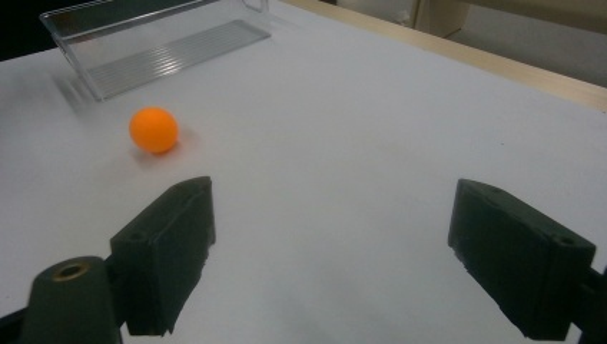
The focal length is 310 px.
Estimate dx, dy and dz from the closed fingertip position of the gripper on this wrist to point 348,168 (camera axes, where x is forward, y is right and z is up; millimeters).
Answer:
(151, 30, 9)

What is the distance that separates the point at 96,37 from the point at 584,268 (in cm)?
40.6

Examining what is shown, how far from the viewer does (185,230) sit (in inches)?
2.93

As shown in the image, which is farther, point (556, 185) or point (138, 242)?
point (556, 185)

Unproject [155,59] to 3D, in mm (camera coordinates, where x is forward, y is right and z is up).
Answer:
(372, -177, 135)

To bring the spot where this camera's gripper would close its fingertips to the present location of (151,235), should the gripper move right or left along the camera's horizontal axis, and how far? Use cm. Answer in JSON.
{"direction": "left", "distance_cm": 4.0}

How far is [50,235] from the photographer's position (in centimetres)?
22.8

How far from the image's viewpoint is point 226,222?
230 millimetres

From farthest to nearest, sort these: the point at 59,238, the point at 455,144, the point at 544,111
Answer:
the point at 544,111
the point at 455,144
the point at 59,238

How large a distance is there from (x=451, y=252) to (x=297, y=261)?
101mm

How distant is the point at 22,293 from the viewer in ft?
0.648

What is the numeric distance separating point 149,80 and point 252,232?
0.893ft

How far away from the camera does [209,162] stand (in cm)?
27.7

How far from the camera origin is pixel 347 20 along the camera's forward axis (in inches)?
21.04

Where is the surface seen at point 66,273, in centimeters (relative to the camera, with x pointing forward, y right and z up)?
(6.0, -4.6, -2.0)

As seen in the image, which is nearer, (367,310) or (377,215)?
(367,310)

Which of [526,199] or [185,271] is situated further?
[526,199]

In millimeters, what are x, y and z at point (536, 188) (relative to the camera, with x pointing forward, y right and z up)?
(237, 179, -13)

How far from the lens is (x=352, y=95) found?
0.343 meters

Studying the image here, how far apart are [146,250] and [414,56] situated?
0.415 metres

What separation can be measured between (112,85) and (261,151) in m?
0.212

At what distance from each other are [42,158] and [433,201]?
35.0cm

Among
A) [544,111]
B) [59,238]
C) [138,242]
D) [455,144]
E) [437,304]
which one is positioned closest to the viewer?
[138,242]

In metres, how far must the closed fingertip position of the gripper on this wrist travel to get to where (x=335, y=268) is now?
0.104

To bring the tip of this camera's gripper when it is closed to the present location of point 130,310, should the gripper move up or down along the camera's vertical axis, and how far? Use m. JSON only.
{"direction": "down", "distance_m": 0.023}

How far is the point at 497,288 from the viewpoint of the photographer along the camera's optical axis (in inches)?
3.15

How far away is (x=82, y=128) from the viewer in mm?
322
